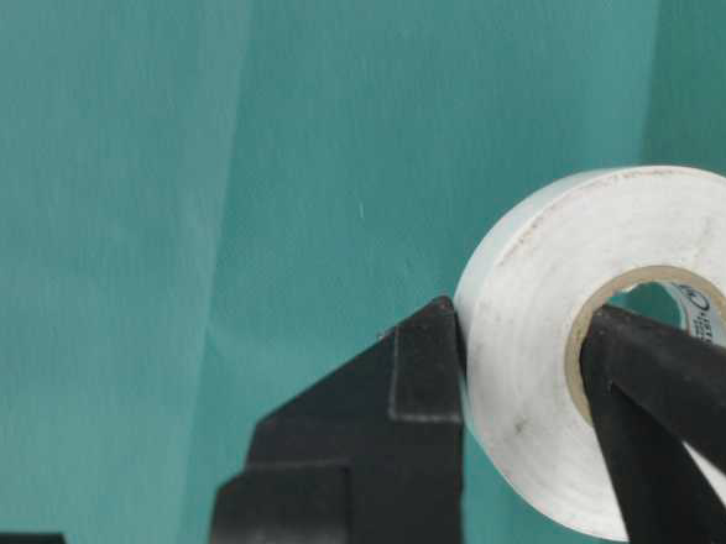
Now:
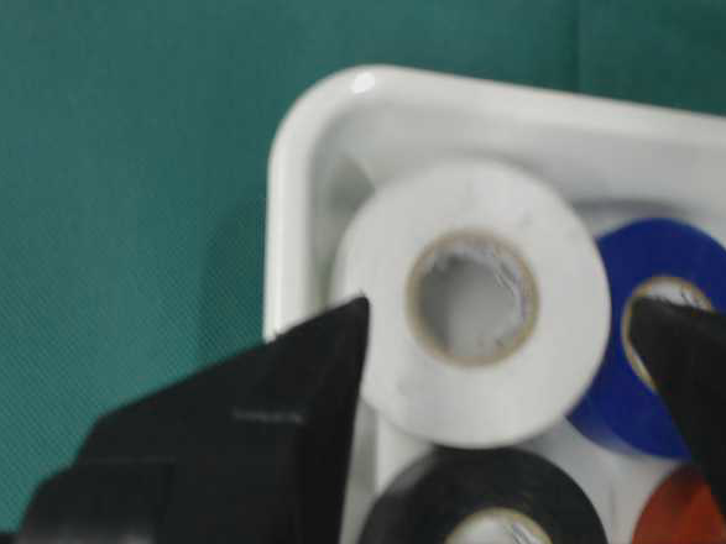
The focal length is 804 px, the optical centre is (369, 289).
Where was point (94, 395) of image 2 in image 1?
[564, 16]
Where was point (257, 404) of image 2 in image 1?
on the gripper
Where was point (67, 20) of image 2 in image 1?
out of view
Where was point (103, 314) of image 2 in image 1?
out of view
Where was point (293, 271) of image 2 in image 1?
out of view
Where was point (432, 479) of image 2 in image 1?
out of view
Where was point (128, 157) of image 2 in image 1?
out of view
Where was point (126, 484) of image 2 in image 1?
on the gripper
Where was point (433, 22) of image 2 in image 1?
out of view
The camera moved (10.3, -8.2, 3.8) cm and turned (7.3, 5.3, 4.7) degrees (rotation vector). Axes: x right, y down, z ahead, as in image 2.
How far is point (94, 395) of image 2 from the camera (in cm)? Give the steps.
Same point in image 1: (564, 16)
Lens distortion: small
With the camera's turn undone = (564, 16) rotated by (-7.3, -5.3, -4.7) degrees = (464, 118)
Disparity in x = 464 - 94 = 370 px
Pixels from centre = 464 - 369 = 95 px
Depth = (focal length × move right - pixels from centre × move ahead) / disparity = (804 × 10.3 - 95 × 3.8) / 370 = (8281.2 - 361) / 370 = 7920.2 / 370 = 21.4 cm
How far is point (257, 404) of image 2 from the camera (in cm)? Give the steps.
Same point in image 1: it moves with the camera, so can't triangulate
Estimated depth ≈ 9.5 cm
